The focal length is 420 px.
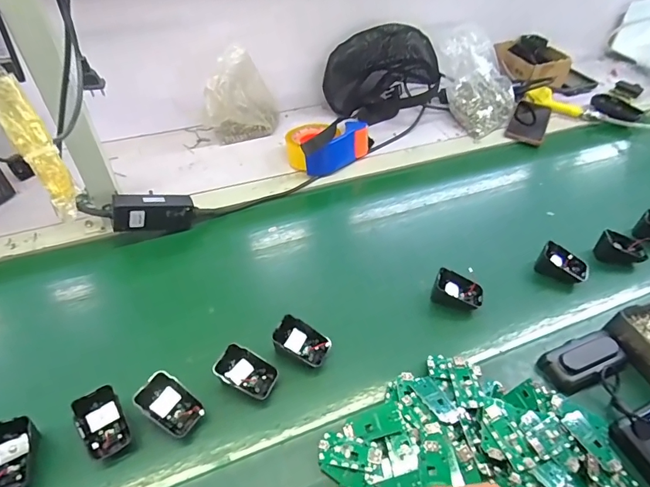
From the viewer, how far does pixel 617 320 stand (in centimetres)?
53.6

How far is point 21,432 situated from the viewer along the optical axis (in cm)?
43.6

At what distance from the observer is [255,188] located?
2.448 ft

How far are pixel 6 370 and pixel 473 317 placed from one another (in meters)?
0.63

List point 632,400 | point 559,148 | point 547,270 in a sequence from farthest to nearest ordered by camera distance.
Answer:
point 559,148
point 547,270
point 632,400

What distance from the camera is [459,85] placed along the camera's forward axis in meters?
0.93

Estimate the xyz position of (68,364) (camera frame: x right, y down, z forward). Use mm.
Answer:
(-362, 171, 589)

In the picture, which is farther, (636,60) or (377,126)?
(636,60)

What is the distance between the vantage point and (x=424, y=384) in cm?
49.0

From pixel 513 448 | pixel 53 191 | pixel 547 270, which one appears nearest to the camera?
pixel 53 191

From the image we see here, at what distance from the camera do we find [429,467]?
41.7cm

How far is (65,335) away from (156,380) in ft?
0.76

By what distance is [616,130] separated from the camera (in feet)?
3.19

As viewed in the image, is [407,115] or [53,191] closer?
[53,191]

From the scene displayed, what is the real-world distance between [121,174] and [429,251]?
0.58 meters

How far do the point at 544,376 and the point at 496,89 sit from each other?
653 millimetres

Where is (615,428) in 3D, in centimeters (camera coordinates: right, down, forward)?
(32.4, 20.7, 46.4)

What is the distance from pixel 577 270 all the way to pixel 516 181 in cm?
23.3

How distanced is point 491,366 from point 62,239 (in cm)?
66.4

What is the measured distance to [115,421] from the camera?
45.7cm

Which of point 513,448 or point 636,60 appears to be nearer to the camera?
point 513,448

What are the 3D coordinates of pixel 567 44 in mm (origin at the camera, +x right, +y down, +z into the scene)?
(721, -591, 1237)

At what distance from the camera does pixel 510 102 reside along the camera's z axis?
2.998ft
